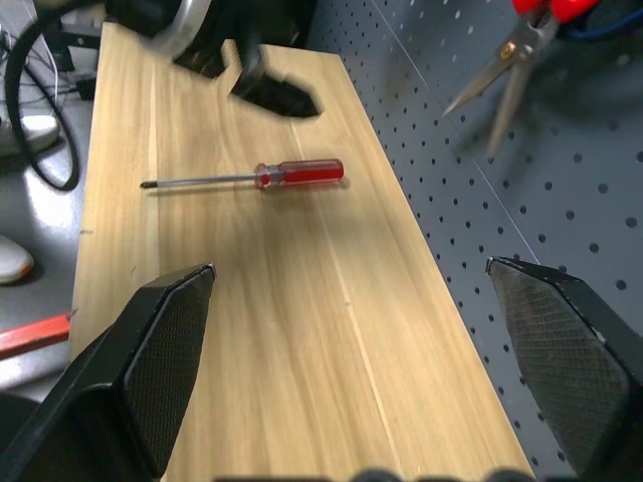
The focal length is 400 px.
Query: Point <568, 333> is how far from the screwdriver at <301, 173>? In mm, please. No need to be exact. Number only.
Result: 312
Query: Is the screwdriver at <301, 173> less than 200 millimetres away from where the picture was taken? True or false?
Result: False.
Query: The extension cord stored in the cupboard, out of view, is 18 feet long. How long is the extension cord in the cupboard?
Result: 18 feet.
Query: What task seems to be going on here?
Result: The gripper seems to be getting ready to pick up a tool from the wooden surface.
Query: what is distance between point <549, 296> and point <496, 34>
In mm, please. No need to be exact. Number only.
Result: 277
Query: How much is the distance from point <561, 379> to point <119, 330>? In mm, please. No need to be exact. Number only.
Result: 82
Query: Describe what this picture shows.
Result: A gripper's view of a wooden work surface with a red-handled screwdriver lying on it, next to a grey pegboard where a red-handled tool hangs, with a blurry dark object in the foreground at the top.
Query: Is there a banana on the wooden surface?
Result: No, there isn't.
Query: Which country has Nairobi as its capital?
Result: Nairobi is the capital of Kenya.
